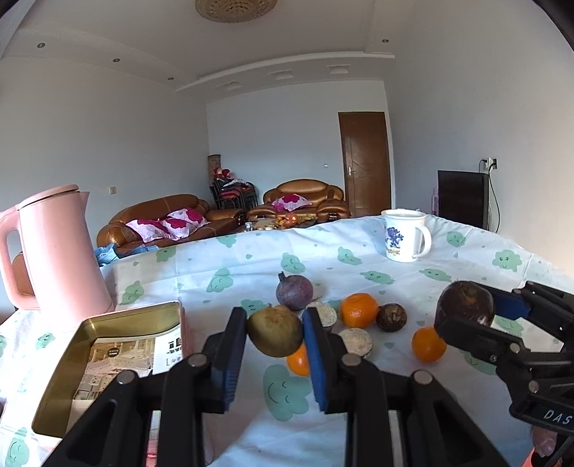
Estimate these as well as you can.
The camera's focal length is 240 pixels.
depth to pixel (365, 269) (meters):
0.44
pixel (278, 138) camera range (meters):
4.35
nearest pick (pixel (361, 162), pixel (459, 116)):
pixel (459, 116)
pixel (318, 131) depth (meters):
4.21
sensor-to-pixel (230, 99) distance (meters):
4.33
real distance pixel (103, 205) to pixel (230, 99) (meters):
3.35
